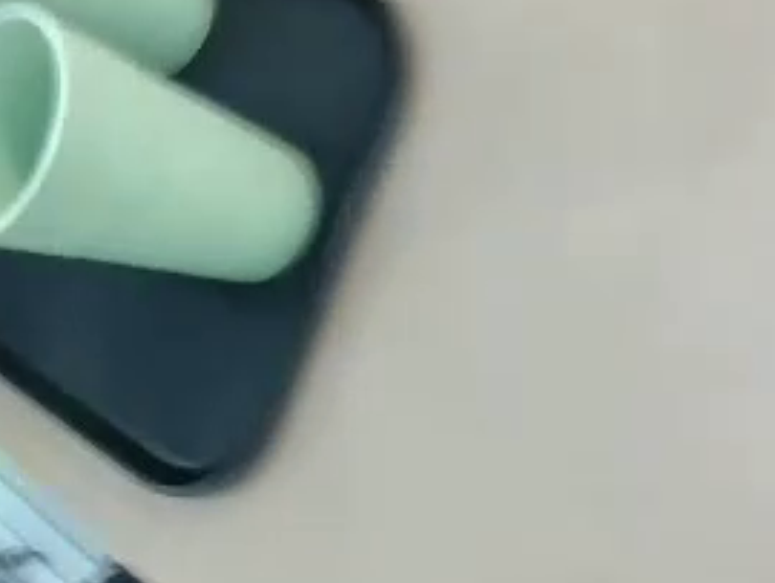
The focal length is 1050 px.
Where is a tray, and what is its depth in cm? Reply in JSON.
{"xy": [167, 369], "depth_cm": 51.1}
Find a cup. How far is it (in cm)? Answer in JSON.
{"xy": [58, 147], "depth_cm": 33.4}
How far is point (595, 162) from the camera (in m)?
0.384
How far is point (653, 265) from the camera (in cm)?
36.7
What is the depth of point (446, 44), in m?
0.430
